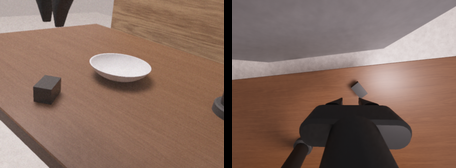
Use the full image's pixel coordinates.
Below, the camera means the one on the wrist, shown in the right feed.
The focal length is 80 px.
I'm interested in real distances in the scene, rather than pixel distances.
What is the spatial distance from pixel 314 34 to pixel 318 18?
6.21 inches

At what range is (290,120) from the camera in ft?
1.21

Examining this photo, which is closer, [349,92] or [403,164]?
[349,92]

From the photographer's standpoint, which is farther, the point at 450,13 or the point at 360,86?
the point at 450,13

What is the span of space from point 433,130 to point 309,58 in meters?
1.34

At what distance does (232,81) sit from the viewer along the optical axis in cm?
34.8

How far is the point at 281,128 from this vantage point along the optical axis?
0.38 meters

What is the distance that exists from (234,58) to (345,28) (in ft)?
3.83

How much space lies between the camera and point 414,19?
41.9 centimetres

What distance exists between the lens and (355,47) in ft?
2.84

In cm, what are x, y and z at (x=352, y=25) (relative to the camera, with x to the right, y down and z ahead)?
(4.4, -31.1, 42.0)

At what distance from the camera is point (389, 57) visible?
3.596 ft

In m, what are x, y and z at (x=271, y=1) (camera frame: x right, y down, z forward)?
(-0.221, -0.250, 0.238)

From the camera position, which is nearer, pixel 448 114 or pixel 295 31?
pixel 448 114

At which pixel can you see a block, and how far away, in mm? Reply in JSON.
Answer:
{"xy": [358, 90], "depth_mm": 289}

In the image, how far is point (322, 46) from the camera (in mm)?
701

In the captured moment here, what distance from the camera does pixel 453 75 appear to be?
291 millimetres

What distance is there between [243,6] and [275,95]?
1.029 feet
